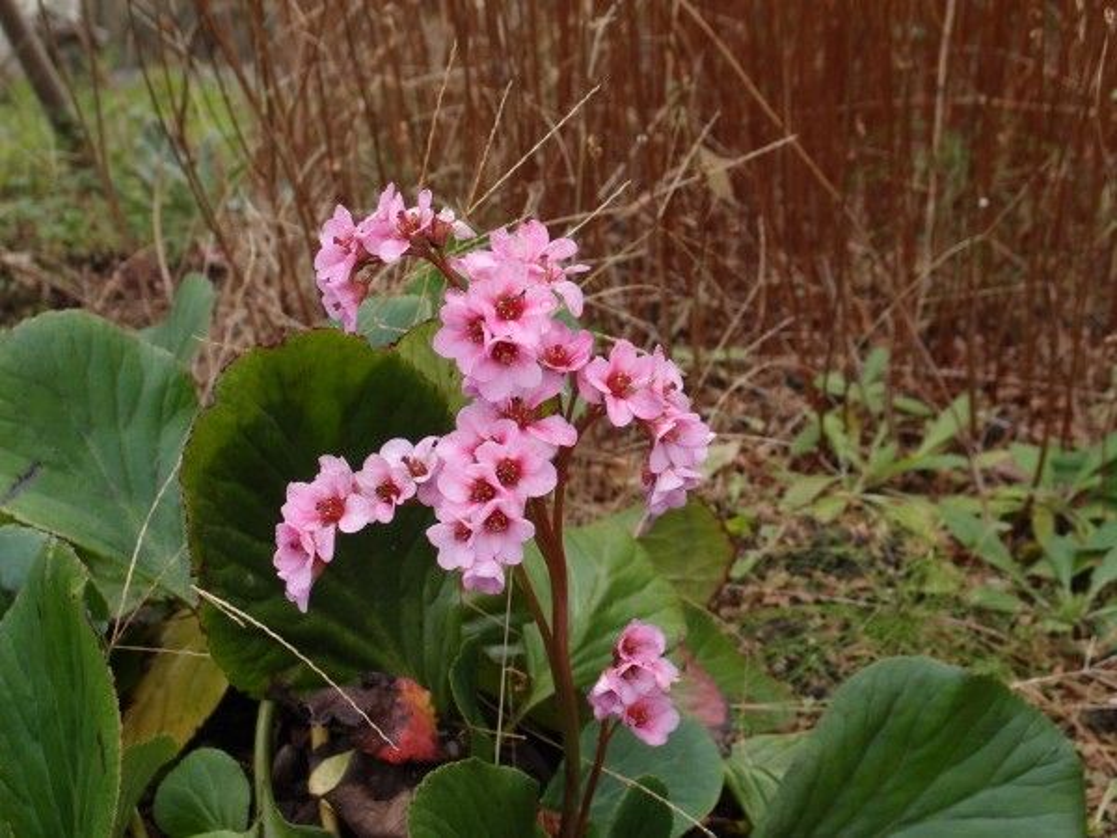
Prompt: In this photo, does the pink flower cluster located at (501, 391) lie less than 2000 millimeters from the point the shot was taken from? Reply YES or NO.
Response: YES

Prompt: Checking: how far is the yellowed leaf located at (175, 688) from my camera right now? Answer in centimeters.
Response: 112.0 centimeters

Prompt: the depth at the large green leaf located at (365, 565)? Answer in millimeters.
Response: 1024 millimeters

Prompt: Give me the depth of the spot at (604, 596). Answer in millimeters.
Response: 1089 millimeters

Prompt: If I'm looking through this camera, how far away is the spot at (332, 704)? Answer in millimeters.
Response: 1014 millimeters

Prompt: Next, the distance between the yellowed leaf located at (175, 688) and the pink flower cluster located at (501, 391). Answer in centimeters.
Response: 37.5 centimeters

